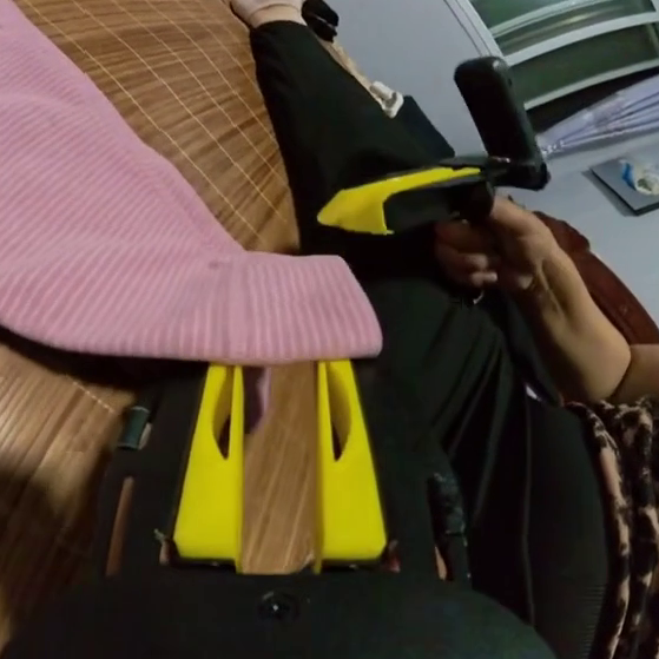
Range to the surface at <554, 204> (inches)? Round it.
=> 65 inches.
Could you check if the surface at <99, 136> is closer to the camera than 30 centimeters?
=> Yes.
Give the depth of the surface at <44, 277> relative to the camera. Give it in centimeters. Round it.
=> 12 centimeters.
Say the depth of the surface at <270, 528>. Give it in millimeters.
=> 212 millimeters.
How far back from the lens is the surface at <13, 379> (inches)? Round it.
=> 4 inches.
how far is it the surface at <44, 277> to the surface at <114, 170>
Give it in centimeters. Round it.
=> 10 centimeters.
